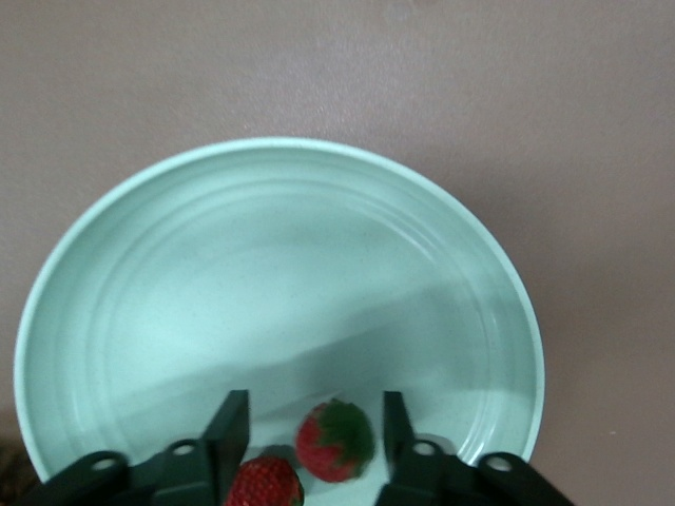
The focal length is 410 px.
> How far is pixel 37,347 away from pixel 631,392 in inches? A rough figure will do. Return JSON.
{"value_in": 10}
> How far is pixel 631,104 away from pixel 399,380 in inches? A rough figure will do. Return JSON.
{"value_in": 6}
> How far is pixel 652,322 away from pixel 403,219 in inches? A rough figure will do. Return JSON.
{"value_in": 5}
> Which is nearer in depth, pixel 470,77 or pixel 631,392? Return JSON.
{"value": "pixel 470,77"}
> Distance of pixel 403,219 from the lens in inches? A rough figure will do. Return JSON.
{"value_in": 6}
